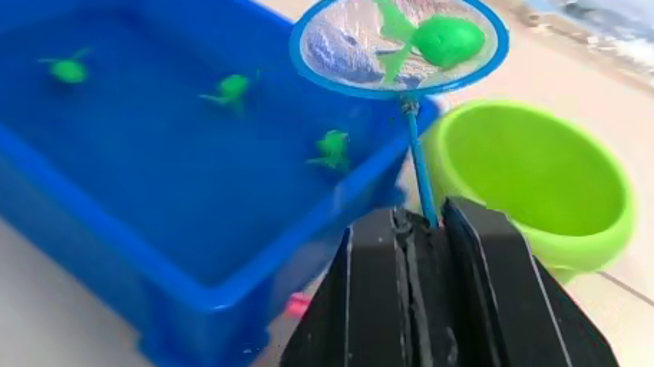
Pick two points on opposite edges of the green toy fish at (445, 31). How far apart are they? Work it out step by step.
Actual size ≈ 3.3 cm
Opposite edges: (387, 37), (480, 28)
Apparent size = sqrt((480 - 387)^2 + (37 - 28)^2) = 93 px
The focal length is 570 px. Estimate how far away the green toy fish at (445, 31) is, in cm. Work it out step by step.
Distance = focal length * actual size / apparent size = 570 * 3.3 / 93 = 20.2 cm
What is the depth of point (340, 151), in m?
0.355
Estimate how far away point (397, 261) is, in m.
0.071
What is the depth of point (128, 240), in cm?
22.4
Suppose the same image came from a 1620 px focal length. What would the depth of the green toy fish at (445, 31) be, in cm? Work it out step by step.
Distance = focal length * actual size / apparent size = 1620 * 3.3 / 93 = 57.5 cm
